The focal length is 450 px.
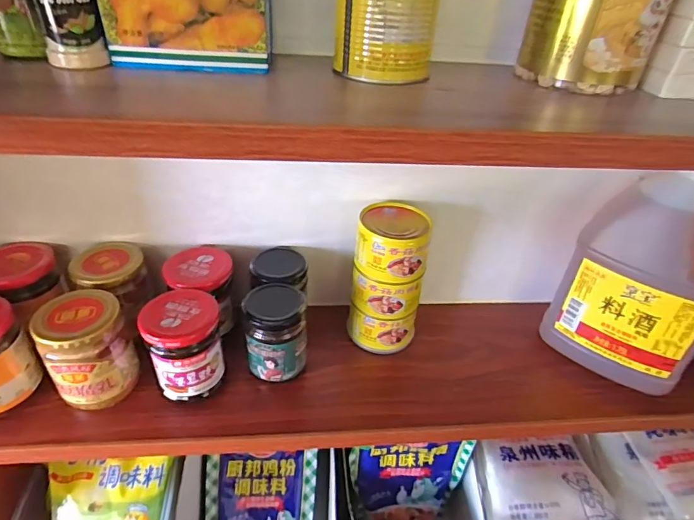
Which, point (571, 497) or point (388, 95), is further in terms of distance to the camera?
point (571, 497)

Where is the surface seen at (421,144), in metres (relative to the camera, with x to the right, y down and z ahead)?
(0.040, -0.062, 0.241)

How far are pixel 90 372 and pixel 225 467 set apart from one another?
251 millimetres

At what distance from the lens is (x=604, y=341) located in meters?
0.442

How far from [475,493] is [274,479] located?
24.1cm

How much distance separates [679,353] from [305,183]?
376mm

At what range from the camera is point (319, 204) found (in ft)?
1.464

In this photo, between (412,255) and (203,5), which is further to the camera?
(412,255)

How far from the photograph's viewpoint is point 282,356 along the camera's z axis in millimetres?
409

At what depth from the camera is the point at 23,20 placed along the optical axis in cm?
29.5

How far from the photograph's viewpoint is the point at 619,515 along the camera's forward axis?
496 millimetres

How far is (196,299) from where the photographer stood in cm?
40.0

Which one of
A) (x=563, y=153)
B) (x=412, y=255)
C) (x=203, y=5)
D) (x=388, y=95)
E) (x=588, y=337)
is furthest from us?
(x=588, y=337)

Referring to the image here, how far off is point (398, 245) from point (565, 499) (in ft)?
1.144

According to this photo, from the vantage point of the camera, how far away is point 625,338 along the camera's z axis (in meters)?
0.425

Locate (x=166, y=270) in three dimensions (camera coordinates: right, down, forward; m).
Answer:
(-0.175, 0.010, 0.436)

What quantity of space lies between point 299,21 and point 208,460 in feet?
1.633

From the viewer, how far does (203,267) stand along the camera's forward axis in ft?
1.446

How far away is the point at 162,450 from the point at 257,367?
0.113m

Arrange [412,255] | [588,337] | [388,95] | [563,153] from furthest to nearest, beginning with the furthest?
1. [588,337]
2. [412,255]
3. [388,95]
4. [563,153]

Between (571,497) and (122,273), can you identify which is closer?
(122,273)

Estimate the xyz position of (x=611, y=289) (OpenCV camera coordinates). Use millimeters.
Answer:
(247, 27, 414)

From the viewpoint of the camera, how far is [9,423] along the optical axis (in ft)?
1.303
